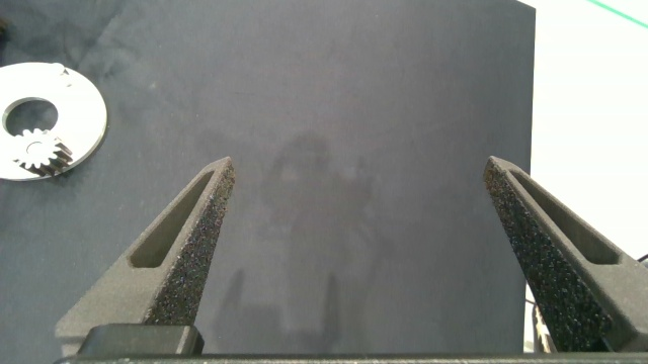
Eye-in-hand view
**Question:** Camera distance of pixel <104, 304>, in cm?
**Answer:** About 6.7 centimeters

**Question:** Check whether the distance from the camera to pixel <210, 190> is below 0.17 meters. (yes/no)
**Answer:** Yes

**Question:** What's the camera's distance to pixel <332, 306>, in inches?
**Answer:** About 14.4 inches

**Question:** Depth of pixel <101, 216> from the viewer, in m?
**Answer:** About 0.341 meters

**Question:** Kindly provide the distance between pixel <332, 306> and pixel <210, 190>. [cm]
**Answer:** About 30.0 centimeters

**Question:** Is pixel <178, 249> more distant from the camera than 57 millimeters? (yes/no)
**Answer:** Yes

